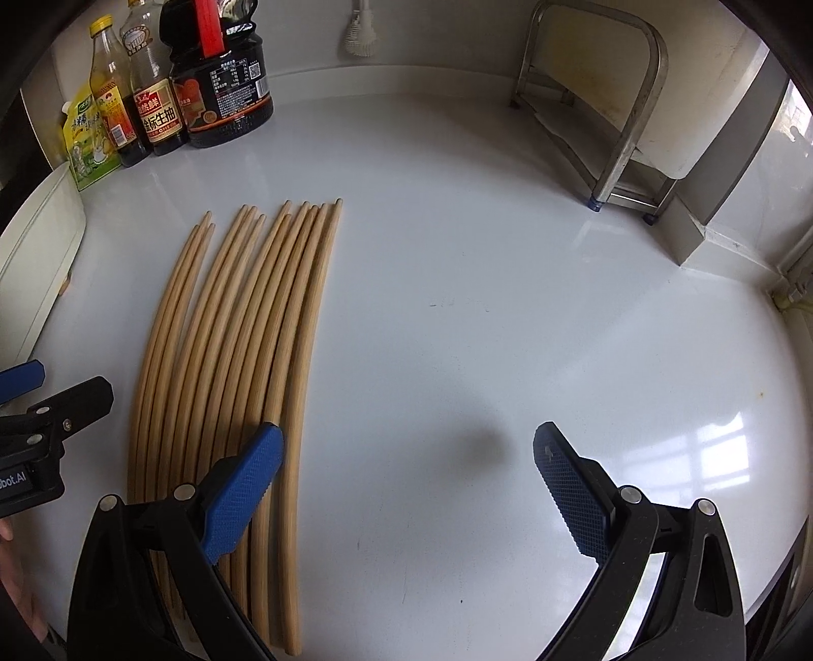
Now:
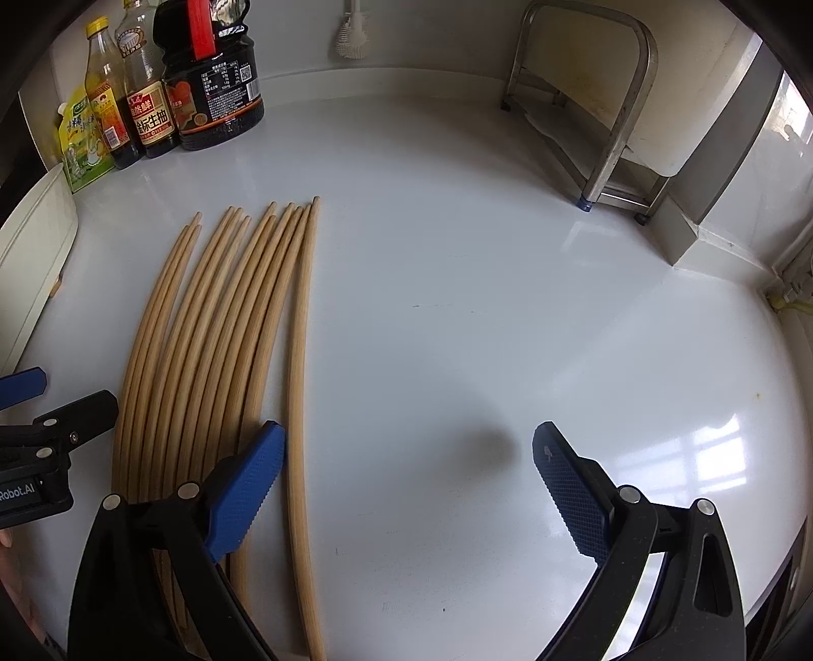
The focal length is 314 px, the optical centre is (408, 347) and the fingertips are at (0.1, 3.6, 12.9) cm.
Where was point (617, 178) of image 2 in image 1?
[626, 178]
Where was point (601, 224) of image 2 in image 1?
[610, 224]
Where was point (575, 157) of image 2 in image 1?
[585, 157]
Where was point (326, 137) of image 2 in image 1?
[338, 135]
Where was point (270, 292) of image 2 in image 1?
[288, 289]
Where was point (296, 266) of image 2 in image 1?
[313, 264]
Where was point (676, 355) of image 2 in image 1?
[681, 354]
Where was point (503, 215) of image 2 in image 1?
[514, 216]
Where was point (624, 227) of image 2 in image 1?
[633, 227]
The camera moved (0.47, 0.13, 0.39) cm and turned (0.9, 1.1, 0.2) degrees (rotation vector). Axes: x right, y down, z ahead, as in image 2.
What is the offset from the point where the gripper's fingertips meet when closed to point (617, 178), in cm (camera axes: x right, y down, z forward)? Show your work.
Same point in image 1: (626, 178)
Lens distortion: too large to triangulate
Estimated depth ≈ 19.4 cm
Right of the camera ≈ 17.9 cm
Down from the camera ≈ -14.4 cm
Offset = (right, down, depth) − fingertips = (17.9, -14.4, 19.4) − (0.1, 3.6, 12.9) = (17.8, -18.0, 6.5) cm
Between the fingers? no
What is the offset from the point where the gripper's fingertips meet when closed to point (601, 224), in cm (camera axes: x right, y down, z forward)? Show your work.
Same point in image 1: (610, 224)
Lens distortion: too large to triangulate
Estimated depth ≈ 19.5 cm
Right of the camera ≈ 14.9 cm
Down from the camera ≈ -9.5 cm
Offset = (right, down, depth) − fingertips = (14.9, -9.5, 19.5) − (0.1, 3.6, 12.9) = (14.8, -13.1, 6.6) cm
Between the fingers? no
